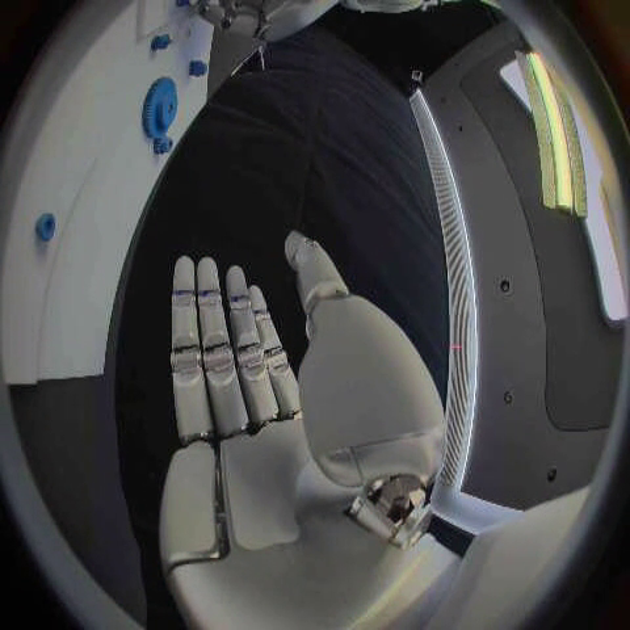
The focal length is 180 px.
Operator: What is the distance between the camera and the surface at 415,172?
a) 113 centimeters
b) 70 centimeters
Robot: a
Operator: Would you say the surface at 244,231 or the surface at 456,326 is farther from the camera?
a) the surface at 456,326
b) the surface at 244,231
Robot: a
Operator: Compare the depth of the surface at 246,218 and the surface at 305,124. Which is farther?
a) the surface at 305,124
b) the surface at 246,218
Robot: a
